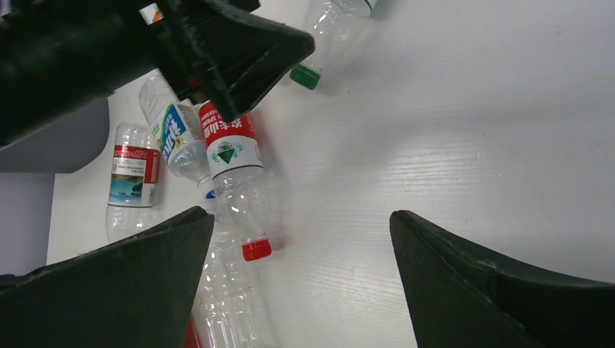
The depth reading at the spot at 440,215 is 29 cm.
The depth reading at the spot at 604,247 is 23 cm.
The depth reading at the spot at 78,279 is 6 cm.
